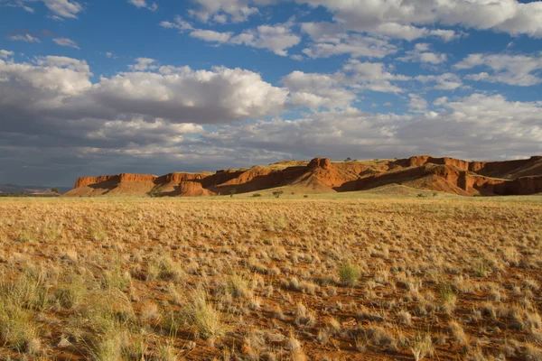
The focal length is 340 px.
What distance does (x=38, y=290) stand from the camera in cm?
651

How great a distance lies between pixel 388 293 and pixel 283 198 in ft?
201

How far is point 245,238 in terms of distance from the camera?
15.5 m

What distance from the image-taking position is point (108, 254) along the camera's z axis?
11.0 m

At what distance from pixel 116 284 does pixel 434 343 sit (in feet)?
20.2

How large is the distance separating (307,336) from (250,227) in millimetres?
14154

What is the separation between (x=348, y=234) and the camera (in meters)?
17.3

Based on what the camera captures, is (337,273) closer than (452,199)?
Yes

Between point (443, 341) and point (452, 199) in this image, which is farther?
point (452, 199)

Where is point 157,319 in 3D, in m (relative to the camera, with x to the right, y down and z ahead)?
(-1.93, 2.36, 5.71)

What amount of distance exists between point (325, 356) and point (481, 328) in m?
2.99

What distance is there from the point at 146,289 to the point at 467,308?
671 cm

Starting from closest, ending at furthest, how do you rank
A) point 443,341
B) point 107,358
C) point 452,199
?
point 107,358 → point 443,341 → point 452,199

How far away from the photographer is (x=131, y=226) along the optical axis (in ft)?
59.4

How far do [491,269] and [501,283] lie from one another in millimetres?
1606

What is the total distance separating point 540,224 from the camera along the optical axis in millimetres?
21594

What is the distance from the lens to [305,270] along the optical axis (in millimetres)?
9719

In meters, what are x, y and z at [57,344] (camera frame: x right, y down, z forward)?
(-3.00, 2.30, 4.71)

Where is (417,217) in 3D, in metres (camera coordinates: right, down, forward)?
(11.65, 2.90, 26.64)

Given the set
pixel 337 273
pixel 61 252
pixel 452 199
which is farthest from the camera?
pixel 452 199

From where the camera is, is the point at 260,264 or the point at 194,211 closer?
the point at 260,264

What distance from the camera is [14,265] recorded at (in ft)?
29.2

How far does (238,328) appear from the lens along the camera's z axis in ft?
17.9
